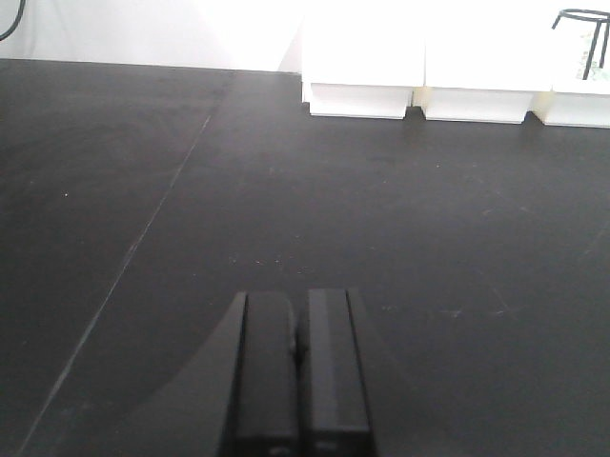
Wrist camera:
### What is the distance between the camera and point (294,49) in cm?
81.0

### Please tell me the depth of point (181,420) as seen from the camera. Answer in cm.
6.9

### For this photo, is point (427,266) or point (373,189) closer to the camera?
point (427,266)

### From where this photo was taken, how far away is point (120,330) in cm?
31.4

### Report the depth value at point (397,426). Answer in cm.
6.9

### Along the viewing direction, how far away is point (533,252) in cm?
39.8

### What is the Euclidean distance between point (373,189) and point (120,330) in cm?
27.2

